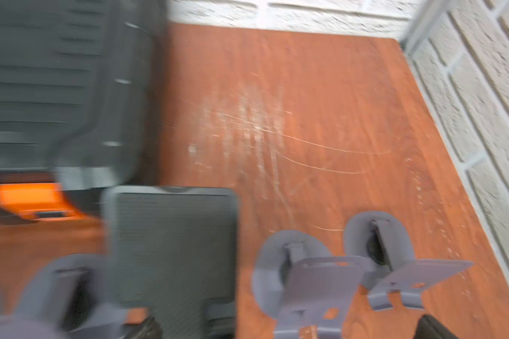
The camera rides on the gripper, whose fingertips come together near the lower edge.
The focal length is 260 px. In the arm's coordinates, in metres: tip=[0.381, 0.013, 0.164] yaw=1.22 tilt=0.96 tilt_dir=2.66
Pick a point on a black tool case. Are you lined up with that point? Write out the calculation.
Black tool case: pixel (52, 37)
Spot straight below the gripper: (258, 329)
Offset right in the picture ≈ -0.195 m
Offset up in the picture ≈ 0.202 m
Picture right, in the arm's axes = (cos(yaw), sin(yaw)) = (cos(1.22), sin(1.22)) = (0.344, 0.939)
Picture up, in the arm's axes = (-sin(yaw), cos(yaw)) = (-0.939, 0.344)
Move = offset right × picture right + offset up × picture up = -0.195 × (0.344, 0.939) + 0.202 × (-0.939, 0.344) = (-0.257, -0.114) m
New position = tip + move = (0.381, 0.013) + (-0.257, -0.114) = (0.124, -0.101) m
Distance to move = √((-0.257)² + (-0.114)²) = 0.281 m
Lined up (within 0.02 m)? 0.281 ≥ 0.02, so no
